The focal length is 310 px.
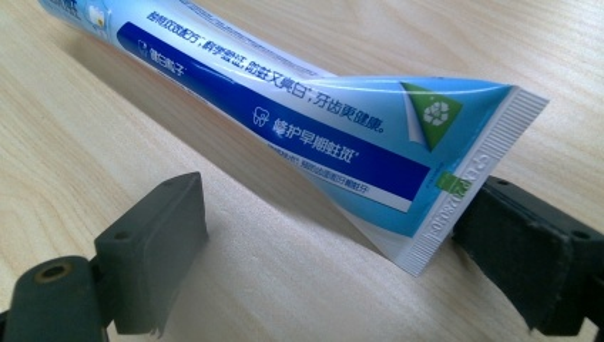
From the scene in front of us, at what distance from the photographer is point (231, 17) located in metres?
0.155

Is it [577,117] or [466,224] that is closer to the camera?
[466,224]

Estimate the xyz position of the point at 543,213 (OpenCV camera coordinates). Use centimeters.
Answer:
(5.2, 0.9, 6.7)

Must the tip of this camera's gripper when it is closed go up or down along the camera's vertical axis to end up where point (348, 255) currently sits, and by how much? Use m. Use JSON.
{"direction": "down", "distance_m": 0.020}

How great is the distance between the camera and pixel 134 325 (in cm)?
6.3

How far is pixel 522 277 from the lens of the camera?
68mm

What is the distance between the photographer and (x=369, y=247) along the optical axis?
3.88 inches

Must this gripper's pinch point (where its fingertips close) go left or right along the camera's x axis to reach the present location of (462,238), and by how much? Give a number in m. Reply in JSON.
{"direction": "right", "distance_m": 0.038}

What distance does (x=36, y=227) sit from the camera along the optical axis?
10.3cm

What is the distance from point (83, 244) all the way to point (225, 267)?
48mm

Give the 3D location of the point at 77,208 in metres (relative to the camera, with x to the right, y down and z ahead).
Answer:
(-0.077, 0.013, 0.106)

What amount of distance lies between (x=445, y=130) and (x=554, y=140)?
0.250 ft

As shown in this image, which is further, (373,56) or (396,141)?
(373,56)

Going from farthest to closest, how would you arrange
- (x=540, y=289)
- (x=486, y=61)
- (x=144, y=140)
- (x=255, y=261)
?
(x=486, y=61) > (x=144, y=140) > (x=255, y=261) > (x=540, y=289)

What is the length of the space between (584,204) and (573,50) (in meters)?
0.080

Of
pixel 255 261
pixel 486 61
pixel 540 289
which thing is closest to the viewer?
pixel 540 289

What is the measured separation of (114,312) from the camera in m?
0.061

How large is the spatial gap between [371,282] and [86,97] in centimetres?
13.4

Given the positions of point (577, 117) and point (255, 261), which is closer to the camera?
point (255, 261)

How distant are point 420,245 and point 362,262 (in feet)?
0.060

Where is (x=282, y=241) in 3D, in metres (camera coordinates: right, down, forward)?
(-0.006, 0.023, 0.100)

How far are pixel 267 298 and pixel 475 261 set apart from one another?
0.061 metres

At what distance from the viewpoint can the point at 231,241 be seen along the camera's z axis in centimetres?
10.0

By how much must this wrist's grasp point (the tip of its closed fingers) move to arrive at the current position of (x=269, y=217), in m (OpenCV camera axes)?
(-0.019, 0.009, -0.009)

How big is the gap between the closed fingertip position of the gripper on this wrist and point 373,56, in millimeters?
70

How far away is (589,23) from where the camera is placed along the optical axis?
5.97 inches

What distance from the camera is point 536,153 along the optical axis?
118 millimetres
